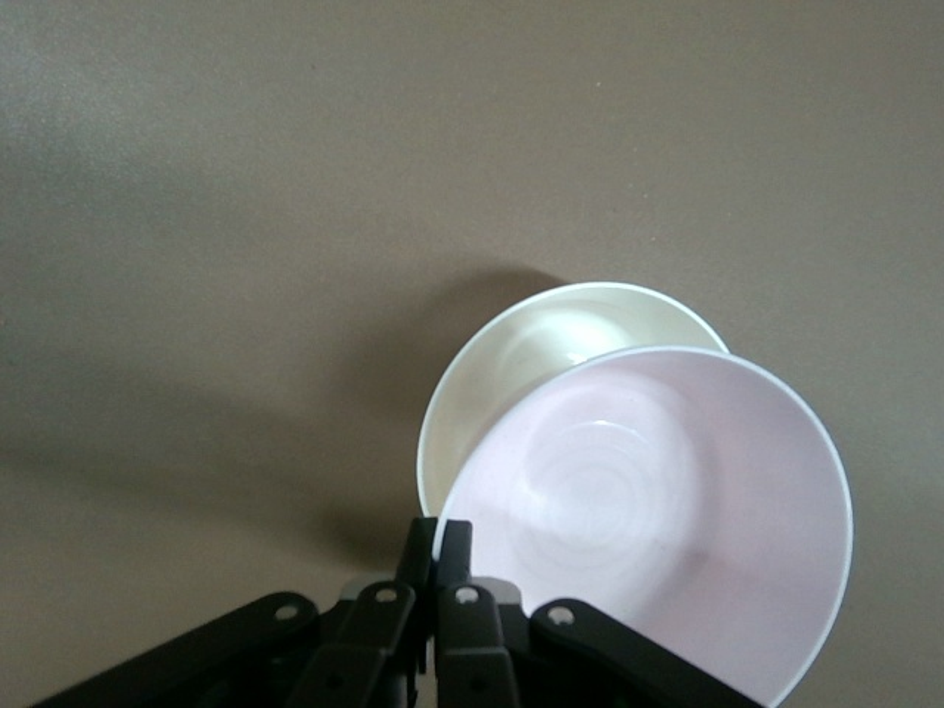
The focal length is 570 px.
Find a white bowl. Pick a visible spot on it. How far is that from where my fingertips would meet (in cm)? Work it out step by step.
Where the fingertips would meet: pixel (440, 576), depth: about 16.4 cm
White bowl: pixel (664, 487), depth: about 19.3 cm
Ahead = object depth - fingertip depth = 19.3 - 16.4 = 2.9 cm
Right of the fingertips: about 7.4 cm
Down from the fingertips: about -1.9 cm
Distance = sqrt(ahead^2 + right^2 + down^2) = sqrt(2.9^2 + 7.4^2 + (-1.9)^2) = 8.2 cm
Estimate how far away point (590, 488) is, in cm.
19.5
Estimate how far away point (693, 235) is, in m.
0.228
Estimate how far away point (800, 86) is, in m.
0.228
